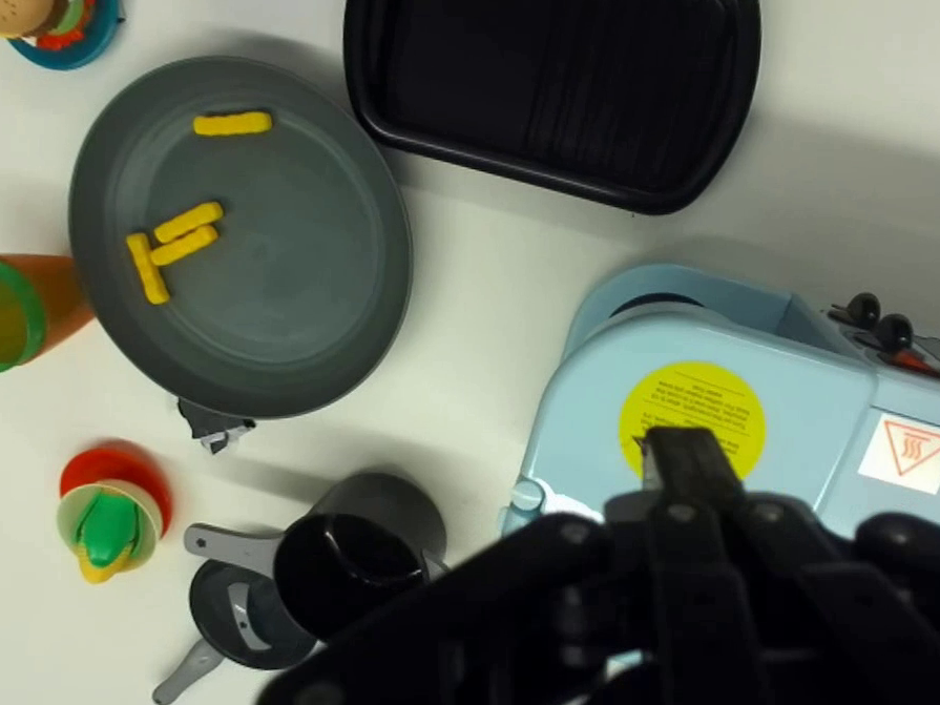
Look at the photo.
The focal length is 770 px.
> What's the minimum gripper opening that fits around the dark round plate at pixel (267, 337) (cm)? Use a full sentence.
In reality, the dark round plate at pixel (267, 337) is 25.0 cm wide.
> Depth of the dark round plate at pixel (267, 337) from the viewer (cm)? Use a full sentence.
The distance from the camera to the dark round plate at pixel (267, 337) is 58.8 cm.
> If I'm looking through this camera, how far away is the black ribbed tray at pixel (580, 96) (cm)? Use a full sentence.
In this image, the depth of the black ribbed tray at pixel (580, 96) is roughly 49.9 cm.
